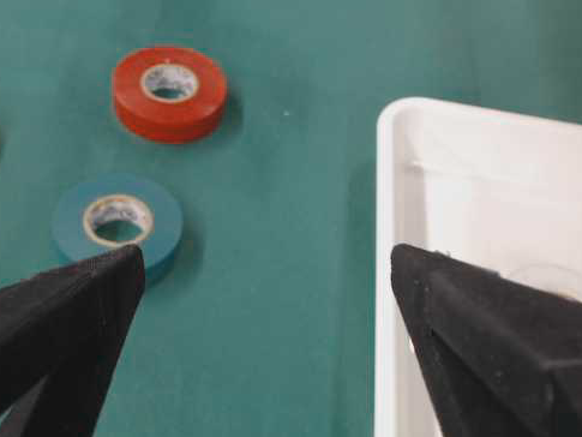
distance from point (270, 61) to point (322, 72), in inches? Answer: 1.4 in
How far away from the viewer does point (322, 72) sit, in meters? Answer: 0.547 m
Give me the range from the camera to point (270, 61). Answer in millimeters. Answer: 546 mm
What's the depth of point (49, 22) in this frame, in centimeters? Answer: 53.5 cm
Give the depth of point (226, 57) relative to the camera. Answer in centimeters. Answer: 54.1 cm
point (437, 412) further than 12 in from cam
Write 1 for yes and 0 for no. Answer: 0
